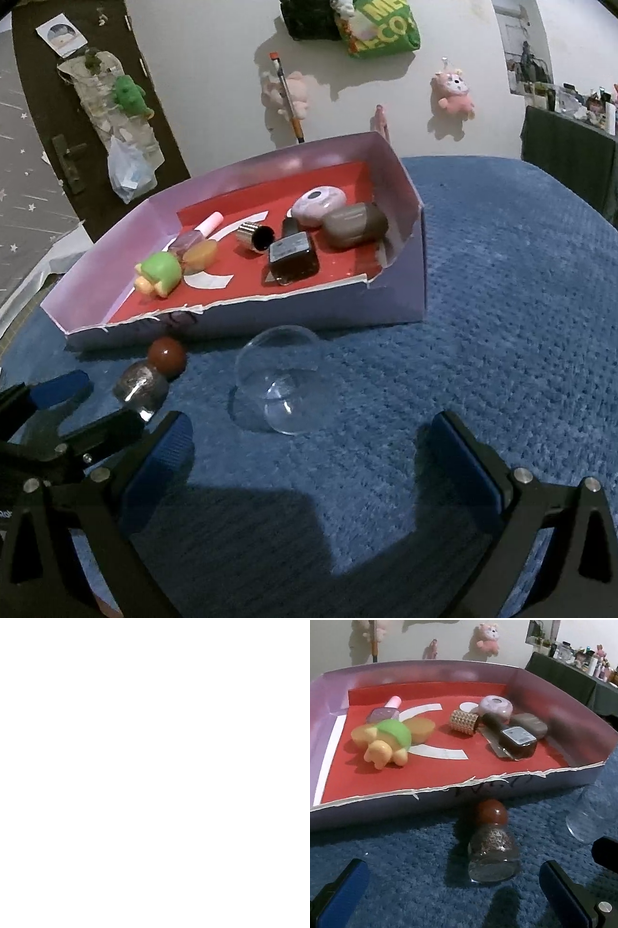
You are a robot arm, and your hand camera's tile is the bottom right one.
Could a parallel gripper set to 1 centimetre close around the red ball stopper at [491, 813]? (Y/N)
N
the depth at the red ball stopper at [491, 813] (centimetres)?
About 13.3 centimetres from the camera.
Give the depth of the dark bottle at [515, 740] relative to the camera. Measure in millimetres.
Roughly 200 millimetres.
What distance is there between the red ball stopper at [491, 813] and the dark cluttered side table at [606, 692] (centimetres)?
Best guess: 134.8 centimetres.
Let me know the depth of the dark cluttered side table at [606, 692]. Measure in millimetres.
About 867 millimetres from the camera.
